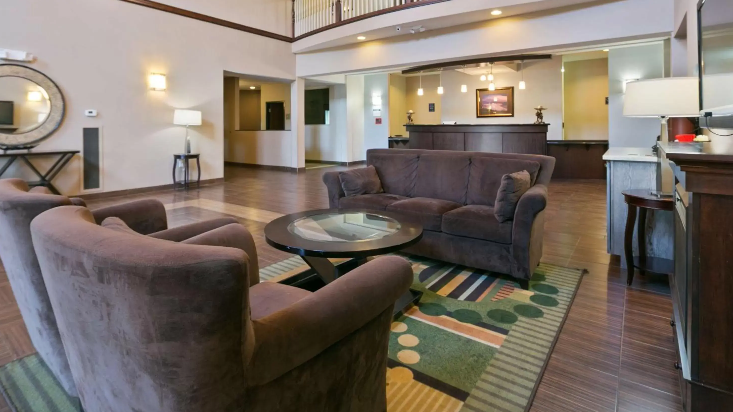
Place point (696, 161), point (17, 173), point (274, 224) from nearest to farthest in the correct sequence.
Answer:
point (696, 161)
point (274, 224)
point (17, 173)

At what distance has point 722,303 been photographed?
3.93ft

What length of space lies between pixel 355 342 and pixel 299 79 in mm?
9535

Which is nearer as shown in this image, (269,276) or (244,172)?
(269,276)

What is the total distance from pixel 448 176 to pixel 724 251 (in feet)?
8.06

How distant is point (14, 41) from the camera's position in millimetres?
5472

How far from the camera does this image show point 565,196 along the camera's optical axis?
6.33 metres

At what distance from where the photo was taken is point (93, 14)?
6.19m

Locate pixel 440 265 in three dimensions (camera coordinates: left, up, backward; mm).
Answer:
(-578, -459, -3188)

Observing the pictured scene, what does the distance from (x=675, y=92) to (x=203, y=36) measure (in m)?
7.54

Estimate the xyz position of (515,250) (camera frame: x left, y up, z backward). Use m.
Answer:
(-0.98, -0.29, -2.69)

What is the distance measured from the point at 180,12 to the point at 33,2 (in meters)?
2.14

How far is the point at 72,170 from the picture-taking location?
615cm

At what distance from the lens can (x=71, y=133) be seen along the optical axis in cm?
607

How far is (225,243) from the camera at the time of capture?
172 cm

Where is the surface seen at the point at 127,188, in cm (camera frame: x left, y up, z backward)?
(394, 29, -680)

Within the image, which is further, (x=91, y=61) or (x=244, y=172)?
(x=244, y=172)

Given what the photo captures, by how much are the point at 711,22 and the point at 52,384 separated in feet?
11.3

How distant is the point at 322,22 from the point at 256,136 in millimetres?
3826

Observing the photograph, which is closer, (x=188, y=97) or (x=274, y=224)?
(x=274, y=224)

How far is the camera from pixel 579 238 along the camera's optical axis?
3955 millimetres

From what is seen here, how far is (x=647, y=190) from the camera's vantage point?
292 centimetres

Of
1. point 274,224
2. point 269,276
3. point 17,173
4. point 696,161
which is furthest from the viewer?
point 17,173
